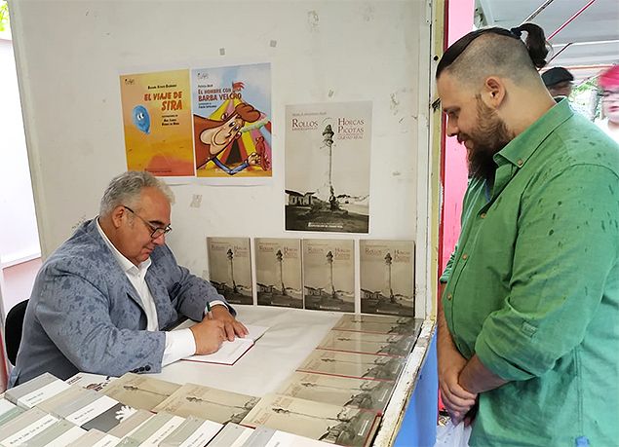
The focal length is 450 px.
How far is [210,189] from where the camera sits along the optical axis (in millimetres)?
1722

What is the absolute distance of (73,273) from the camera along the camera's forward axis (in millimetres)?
1264

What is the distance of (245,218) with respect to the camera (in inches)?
66.9

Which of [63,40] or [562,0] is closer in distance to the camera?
[63,40]

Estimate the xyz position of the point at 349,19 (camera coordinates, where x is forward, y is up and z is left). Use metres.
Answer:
(1.48, 0.67, -0.13)

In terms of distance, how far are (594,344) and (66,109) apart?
1.99m

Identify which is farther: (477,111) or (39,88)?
(39,88)

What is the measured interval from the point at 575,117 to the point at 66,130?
1.85 meters

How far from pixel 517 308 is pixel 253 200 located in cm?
106

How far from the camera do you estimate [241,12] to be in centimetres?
158

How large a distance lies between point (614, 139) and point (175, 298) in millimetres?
1423

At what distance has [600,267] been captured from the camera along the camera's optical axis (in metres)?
0.77

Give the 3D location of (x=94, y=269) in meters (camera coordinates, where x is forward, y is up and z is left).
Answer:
(1.31, -0.13, 0.63)

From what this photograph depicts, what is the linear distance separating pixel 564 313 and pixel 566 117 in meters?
0.39

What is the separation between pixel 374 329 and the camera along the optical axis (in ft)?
4.79

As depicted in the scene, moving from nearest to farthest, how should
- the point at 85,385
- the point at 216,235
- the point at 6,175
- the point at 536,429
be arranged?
the point at 536,429 → the point at 85,385 → the point at 216,235 → the point at 6,175

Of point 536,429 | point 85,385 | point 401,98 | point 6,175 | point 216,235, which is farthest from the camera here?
point 6,175

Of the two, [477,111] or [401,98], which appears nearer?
[477,111]

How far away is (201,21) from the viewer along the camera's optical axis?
64.2 inches

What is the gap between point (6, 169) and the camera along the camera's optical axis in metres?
2.87

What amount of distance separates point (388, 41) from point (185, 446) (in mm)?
1281

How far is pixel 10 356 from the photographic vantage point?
165cm

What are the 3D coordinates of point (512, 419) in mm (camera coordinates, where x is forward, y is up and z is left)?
(938, -410, -424)
